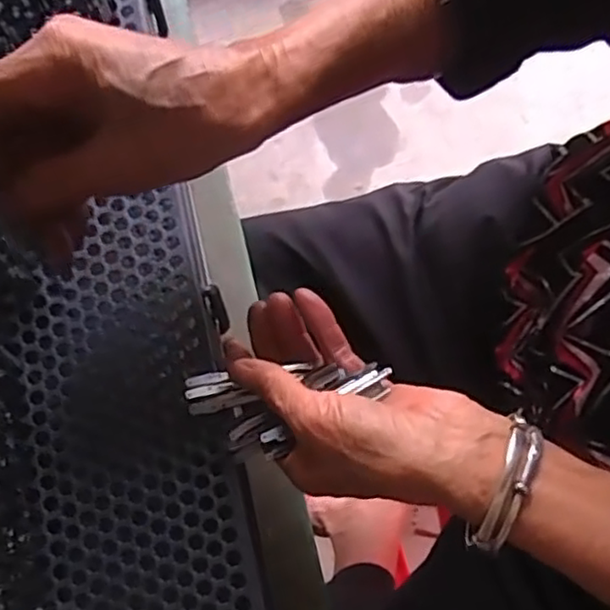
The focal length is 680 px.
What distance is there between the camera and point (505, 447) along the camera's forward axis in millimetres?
279

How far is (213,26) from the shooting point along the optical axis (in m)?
1.308

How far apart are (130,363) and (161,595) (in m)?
0.125

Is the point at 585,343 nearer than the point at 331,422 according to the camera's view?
No

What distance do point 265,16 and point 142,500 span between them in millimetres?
1163

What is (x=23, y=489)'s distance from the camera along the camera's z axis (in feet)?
1.115

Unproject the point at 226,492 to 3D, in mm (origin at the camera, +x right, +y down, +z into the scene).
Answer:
(-41, 98, 340)

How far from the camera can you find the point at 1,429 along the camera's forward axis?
337 mm

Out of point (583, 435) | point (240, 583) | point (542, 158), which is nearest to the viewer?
point (240, 583)

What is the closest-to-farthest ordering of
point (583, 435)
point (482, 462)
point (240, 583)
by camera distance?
point (482, 462)
point (240, 583)
point (583, 435)

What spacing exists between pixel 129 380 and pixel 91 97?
14.3cm

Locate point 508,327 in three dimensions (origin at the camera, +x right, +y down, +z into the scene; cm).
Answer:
(12.9, 1.7, 43.3)

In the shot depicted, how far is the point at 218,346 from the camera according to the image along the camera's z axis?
1.217 ft

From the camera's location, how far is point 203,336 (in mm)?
375

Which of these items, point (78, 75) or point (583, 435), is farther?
point (583, 435)

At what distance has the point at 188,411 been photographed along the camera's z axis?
353 millimetres

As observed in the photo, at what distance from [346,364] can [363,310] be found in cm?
15.5

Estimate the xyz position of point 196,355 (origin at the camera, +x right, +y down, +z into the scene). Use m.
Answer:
(-0.059, 0.029, 0.368)

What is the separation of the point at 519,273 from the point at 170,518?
25.6cm

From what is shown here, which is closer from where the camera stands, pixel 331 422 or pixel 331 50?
pixel 331 422

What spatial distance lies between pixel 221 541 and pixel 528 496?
15.5cm

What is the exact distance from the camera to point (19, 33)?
427 mm

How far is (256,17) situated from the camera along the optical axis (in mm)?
1334
